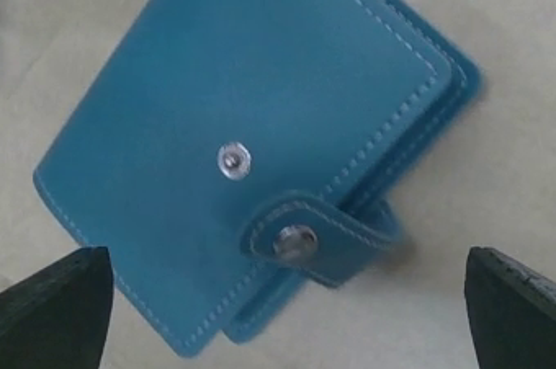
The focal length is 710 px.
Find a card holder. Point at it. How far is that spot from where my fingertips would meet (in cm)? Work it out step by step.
Where the fingertips would meet: pixel (285, 273), depth ~ 14.8 cm
Card holder: pixel (283, 87), depth ~ 16.9 cm
Forward = object depth - fingertip depth = 16.9 - 14.8 = 2.1 cm
Right of the fingertips ~ -0.1 cm
Down from the fingertips ~ -4.0 cm
Total distance = sqrt(forward**2 + right**2 + down**2) = sqrt(2.1**2 + (-0.1)**2 + (-4.0)**2) = 4.5 cm
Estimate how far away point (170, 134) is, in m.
0.182
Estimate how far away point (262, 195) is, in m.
0.174
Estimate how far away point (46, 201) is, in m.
0.203
